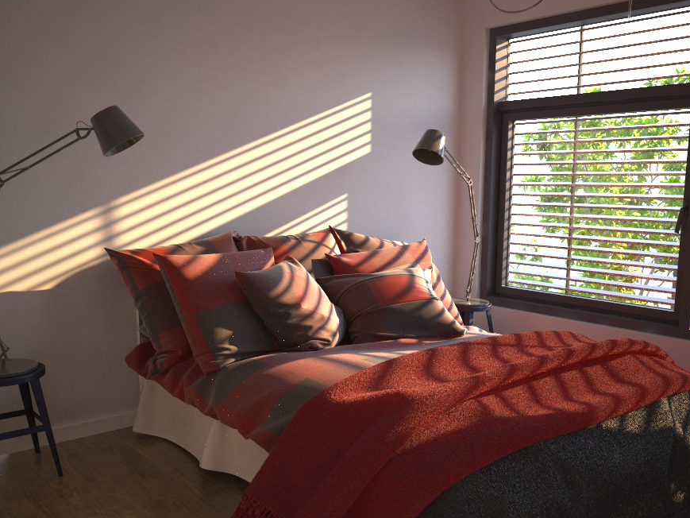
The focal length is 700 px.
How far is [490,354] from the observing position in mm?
2902

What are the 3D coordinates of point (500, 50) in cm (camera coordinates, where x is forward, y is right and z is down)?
(500, 109, -145)

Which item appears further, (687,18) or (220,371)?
(687,18)

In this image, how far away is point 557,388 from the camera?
2.66 meters

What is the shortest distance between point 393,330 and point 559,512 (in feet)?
4.75

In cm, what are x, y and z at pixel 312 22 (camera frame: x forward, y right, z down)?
(426, -19, -140)

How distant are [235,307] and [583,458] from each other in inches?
65.7

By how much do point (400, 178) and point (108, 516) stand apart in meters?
2.95

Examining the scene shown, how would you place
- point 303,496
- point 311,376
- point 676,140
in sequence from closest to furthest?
point 303,496
point 311,376
point 676,140

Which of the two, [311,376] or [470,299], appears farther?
[470,299]

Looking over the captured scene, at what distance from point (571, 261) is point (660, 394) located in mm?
2042

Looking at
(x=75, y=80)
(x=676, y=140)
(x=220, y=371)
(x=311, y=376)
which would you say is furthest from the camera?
(x=676, y=140)

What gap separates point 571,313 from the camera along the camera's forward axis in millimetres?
4620

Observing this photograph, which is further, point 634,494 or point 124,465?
point 124,465

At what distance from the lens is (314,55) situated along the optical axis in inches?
169

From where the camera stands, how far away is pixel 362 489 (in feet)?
6.74

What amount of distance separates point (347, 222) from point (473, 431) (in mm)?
2502

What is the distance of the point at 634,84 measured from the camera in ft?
14.2

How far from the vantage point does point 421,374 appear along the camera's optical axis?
104 inches

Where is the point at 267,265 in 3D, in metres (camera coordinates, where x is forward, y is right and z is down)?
(3.67, -0.41, 0.04)

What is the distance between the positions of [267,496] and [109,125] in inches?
63.6

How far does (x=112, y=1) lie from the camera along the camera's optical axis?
3.50 meters

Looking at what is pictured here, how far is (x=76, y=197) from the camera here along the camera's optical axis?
11.4 ft
